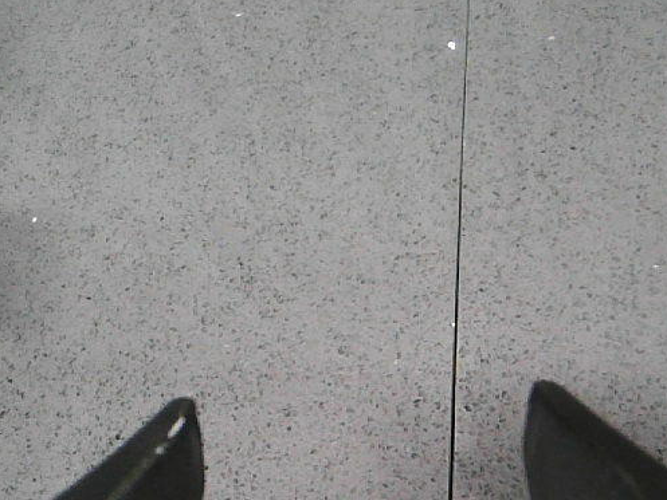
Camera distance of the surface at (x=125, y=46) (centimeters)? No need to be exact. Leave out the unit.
46
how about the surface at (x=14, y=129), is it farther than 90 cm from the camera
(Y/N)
N
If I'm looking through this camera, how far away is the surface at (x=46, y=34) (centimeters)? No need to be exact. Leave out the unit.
48
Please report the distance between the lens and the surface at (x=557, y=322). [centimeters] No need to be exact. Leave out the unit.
32
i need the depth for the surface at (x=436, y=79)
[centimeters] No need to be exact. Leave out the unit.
40
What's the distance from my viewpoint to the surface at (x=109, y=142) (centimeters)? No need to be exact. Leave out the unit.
42
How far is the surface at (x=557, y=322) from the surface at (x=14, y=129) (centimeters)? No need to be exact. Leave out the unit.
36
